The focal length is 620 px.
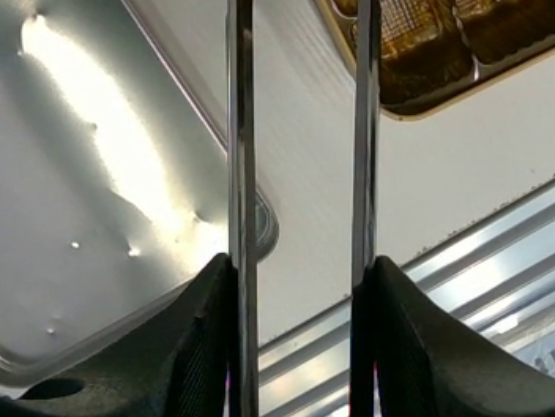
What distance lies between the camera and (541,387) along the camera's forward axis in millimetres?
72

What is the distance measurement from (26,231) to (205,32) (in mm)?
138

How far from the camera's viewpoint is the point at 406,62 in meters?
0.278

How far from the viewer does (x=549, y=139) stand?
31.4cm

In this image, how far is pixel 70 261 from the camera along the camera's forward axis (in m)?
0.332

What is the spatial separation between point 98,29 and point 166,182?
0.260 feet

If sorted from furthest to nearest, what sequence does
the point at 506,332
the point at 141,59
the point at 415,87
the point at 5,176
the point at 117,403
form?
the point at 506,332
the point at 5,176
the point at 141,59
the point at 415,87
the point at 117,403

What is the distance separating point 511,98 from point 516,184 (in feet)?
0.157

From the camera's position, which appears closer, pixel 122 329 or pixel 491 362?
pixel 491 362

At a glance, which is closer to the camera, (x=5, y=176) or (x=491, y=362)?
(x=491, y=362)

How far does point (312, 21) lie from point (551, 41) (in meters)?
0.105

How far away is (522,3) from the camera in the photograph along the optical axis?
25.7 cm

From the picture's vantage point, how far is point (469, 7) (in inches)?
10.50

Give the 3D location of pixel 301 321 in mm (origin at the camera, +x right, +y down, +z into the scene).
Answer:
(14, 64, 355)

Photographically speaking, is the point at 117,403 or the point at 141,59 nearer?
the point at 117,403

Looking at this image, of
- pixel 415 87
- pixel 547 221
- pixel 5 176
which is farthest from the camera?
pixel 547 221

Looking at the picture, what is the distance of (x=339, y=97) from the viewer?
0.300 meters

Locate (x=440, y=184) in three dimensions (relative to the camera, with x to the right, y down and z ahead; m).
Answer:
(0.086, -0.013, 0.322)

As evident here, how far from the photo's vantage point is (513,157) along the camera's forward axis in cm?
31.7

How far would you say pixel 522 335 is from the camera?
1.202 feet

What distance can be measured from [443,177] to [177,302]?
0.235m

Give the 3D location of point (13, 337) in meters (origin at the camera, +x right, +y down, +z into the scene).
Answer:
(-0.145, 0.071, 0.350)

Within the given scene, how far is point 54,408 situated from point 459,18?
0.825 feet
